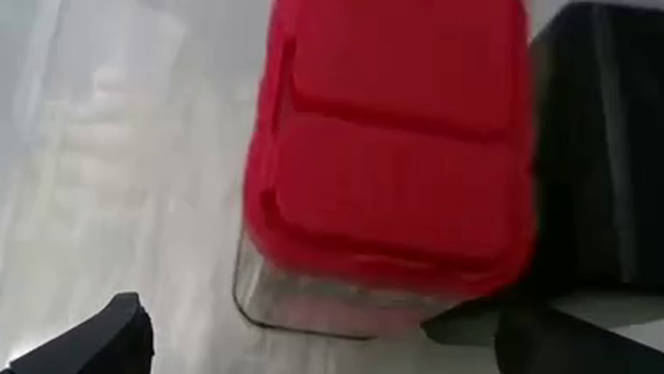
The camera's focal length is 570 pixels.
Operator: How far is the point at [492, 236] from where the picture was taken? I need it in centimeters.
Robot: about 9 cm
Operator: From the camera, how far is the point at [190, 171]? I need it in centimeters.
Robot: about 17 cm
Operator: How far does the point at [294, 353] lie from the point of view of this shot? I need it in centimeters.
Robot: about 16 cm
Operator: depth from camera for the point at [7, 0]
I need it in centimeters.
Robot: about 18 cm
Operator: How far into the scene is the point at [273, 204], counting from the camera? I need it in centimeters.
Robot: about 8 cm
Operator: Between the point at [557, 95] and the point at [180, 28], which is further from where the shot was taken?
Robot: the point at [180, 28]
